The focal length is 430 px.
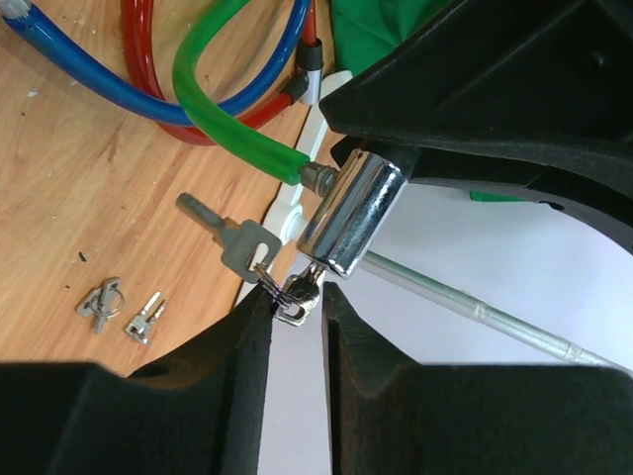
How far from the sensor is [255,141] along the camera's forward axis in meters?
0.156

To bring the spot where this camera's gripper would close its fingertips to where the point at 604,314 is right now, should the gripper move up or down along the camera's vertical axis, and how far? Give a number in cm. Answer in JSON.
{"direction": "down", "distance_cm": 9.7}

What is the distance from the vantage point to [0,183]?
0.185m

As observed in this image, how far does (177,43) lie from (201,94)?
0.298 feet

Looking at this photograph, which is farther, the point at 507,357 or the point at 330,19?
the point at 507,357

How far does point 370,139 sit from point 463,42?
1.62 inches

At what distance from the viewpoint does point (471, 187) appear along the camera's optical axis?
0.505ft

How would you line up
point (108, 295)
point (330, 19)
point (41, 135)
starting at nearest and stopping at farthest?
point (41, 135)
point (108, 295)
point (330, 19)

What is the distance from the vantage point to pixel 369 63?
18.60 inches

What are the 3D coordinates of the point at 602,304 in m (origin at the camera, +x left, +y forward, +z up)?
(-0.435, 0.641, -0.101)

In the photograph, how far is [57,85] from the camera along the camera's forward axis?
7.45 inches

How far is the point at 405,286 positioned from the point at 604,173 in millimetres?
370

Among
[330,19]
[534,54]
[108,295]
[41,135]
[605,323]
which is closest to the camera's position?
[534,54]

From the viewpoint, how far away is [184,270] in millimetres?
380

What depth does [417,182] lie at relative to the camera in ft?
0.515

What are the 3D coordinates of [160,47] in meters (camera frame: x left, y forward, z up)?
(0.087, 0.234, 0.105)

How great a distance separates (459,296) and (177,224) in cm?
30.5

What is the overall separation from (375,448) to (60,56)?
0.184 m

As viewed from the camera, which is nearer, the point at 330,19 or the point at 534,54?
the point at 534,54

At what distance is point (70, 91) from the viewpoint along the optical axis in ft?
0.643

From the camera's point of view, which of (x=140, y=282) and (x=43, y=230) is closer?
(x=43, y=230)

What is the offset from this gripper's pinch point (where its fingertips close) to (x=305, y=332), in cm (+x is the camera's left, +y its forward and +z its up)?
(1.2, 54.6, -13.7)

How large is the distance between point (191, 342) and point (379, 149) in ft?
0.275

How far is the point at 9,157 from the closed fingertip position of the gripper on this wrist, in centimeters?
14.3

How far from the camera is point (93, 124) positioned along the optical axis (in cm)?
21.7

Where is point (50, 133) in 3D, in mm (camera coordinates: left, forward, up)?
(124, 196, 49)

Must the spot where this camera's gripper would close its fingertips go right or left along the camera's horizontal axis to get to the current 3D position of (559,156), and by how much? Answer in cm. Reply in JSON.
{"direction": "right", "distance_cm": 7.5}
